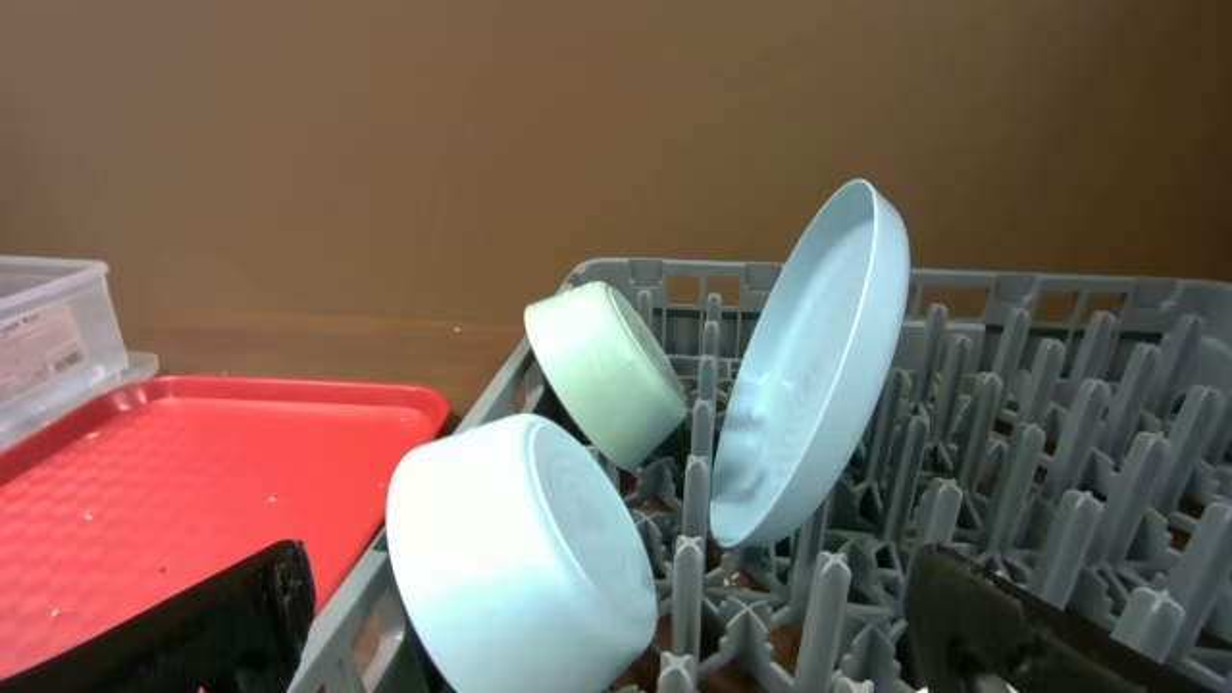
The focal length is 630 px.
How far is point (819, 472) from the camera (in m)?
0.230
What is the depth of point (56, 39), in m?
0.613
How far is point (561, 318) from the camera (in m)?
0.341
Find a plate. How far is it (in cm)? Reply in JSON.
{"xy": [815, 366], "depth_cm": 34.6}
